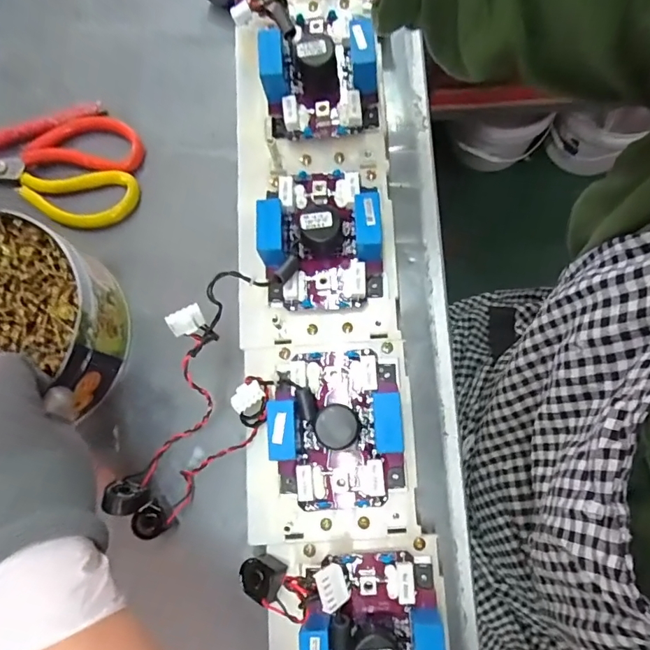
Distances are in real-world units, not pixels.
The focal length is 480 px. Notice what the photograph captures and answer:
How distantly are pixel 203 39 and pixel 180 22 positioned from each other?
24mm

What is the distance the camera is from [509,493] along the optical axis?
321 mm

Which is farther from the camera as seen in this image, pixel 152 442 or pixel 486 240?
pixel 486 240

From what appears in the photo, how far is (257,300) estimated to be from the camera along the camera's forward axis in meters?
0.343

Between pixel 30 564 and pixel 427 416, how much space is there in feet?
0.800

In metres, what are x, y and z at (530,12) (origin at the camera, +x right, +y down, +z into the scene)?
(0.087, -0.130, 0.205)

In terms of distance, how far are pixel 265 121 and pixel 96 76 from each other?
0.166 metres

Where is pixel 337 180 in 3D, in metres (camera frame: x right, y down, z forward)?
(0.010, -0.102, 0.349)

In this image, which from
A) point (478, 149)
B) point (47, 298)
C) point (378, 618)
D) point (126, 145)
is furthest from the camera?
point (478, 149)

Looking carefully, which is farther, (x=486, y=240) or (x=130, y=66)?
(x=486, y=240)

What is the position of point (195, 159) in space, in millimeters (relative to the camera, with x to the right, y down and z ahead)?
(-104, -133, 406)

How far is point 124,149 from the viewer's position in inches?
16.24

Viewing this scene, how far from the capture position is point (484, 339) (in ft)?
1.653

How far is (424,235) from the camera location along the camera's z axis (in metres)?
0.373

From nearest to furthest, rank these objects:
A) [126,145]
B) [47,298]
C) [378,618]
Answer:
[378,618]
[47,298]
[126,145]

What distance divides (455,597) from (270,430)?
0.172m

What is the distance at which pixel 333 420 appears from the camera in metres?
0.283

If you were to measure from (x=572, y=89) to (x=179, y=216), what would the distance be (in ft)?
0.966

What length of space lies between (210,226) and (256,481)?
0.684ft

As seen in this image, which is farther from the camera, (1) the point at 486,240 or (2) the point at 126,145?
(1) the point at 486,240

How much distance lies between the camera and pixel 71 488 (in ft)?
0.789

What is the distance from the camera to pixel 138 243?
1.337 feet

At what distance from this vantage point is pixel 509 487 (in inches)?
12.64
